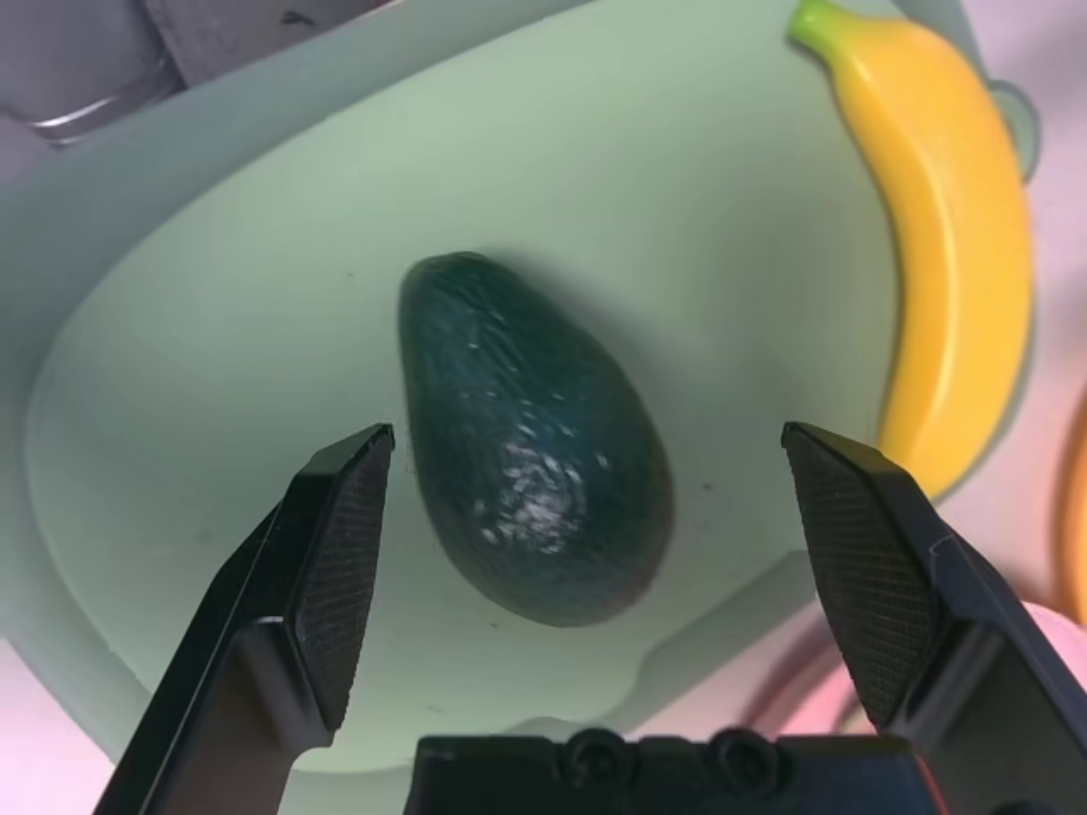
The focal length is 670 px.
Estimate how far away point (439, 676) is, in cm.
18.6
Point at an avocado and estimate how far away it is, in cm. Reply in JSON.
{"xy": [534, 450], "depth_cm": 14.1}
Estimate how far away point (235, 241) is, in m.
0.160
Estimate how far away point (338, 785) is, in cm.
18.2
